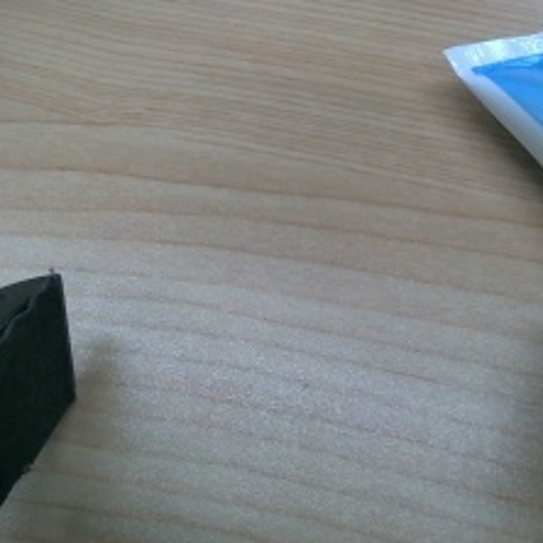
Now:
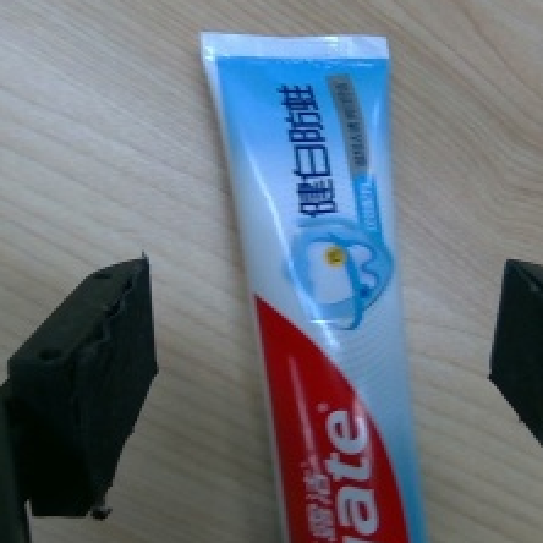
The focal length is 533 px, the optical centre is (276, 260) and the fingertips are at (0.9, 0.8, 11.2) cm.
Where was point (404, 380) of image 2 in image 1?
out of view
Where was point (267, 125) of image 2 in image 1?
out of view
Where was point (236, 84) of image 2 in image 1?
[515, 83]
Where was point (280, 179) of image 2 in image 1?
out of view
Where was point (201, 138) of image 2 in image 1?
[484, 173]
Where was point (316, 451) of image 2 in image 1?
out of view
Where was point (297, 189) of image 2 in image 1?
out of view
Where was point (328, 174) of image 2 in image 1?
out of view
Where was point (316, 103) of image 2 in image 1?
out of view
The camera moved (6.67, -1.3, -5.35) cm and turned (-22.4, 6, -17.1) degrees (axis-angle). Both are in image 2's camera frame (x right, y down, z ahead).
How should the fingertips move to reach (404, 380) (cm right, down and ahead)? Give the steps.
Same point in image 1: out of view, so can't triangulate
Estimated depth ≈ 14.3 cm
Right of the camera = (x − centre x) × depth ÷ focal length = (404 − 276) × 14.3 ÷ 533 = 3.4 cm
Down from the camera = (y − centre y) × depth ÷ focal length = (380 − 260) × 14.3 ÷ 533 = 3.2 cm
Offset = (right, down, depth) − fingertips = (3.4, 3.2, 14.3) − (0.9, 0.8, 11.2) = (2.5, 2.4, 3.1) cm
Between the fingers? no
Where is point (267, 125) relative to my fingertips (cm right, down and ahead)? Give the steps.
Same point in image 1: out of view, so can't triangulate
Estimated depth ≈ 14.8 cm
Right of the camera = (x − centre x) × depth ÷ focal length = (267 − 276) × 14.8 ÷ 533 = -0.2 cm
Down from the camera = (y − centre y) × depth ÷ focal length = (125 − 260) × 14.8 ÷ 533 = -3.7 cm
Offset = (right, down, depth) − fingertips = (-0.2, -3.7, 14.8) − (0.9, 0.8, 11.2) = (-1.1, -4.5, 3.6) cm
Between the fingers? no
